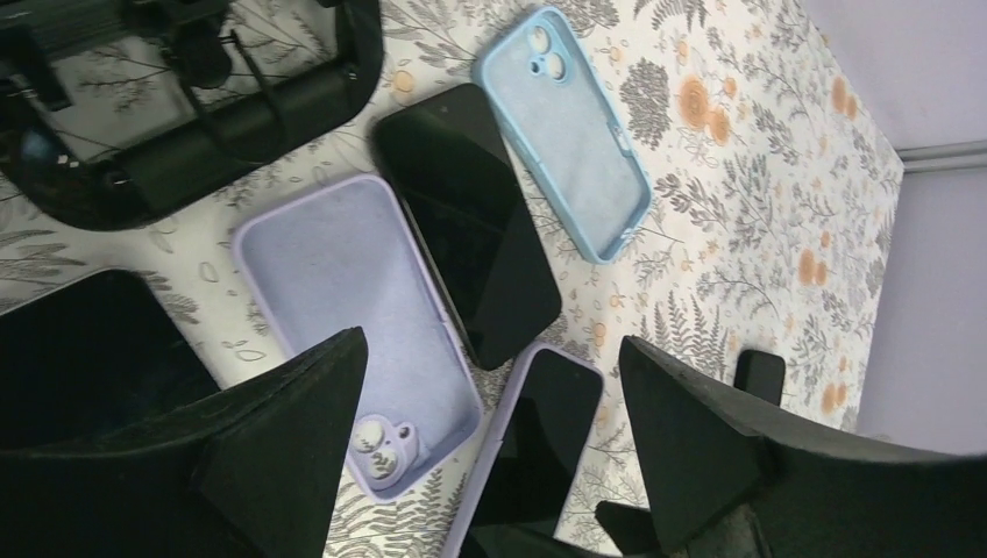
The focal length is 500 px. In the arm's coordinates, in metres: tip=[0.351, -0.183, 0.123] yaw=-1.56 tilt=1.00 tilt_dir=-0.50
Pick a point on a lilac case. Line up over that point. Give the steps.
Lilac case: pixel (327, 255)
Going straight down, the gripper lands at: (349, 313)
Gap right in the image ≈ -0.011 m
Gap up in the image ≈ 0.027 m
Image right, in the arm's axes = (cos(yaw), sin(yaw)) = (cos(-1.56), sin(-1.56)) = (0.011, -1.000)
Image up, in the arm's axes = (-sin(yaw), cos(yaw)) = (1.000, 0.011)
Move = gap right * image right + gap up * image up = -0.011 * (0.011, -1.000) + 0.027 * (1.000, 0.011) = (0.027, 0.011) m
New position = tip + move = (0.351, -0.183) + (0.027, 0.011) = (0.378, -0.172) m
Distance to move = sqrt(0.027^2 + 0.011^2) = 0.029 m
Lined up before the move (within 0.02 m)? 0.029 >= 0.02, so no
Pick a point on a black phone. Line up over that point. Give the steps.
Black phone: pixel (440, 151)
Going straight down, the gripper lands at: (349, 313)
Gap right in the image ≈ 0.045 m
Gap up in the image ≈ 0.081 m
Image right, in the arm's axes = (cos(yaw), sin(yaw)) = (cos(-1.56), sin(-1.56)) = (0.011, -1.000)
Image up, in the arm's axes = (-sin(yaw), cos(yaw)) = (1.000, 0.011)
Move = gap right * image right + gap up * image up = 0.045 * (0.011, -1.000) + 0.081 * (1.000, 0.011) = (0.081, -0.044) m
New position = tip + move = (0.351, -0.183) + (0.081, -0.044) = (0.432, -0.227) m
Distance to move = sqrt(0.081^2 + (-0.044)^2) = 0.092 m
Lined up before the move (within 0.02 m)? 0.092 >= 0.02, so no
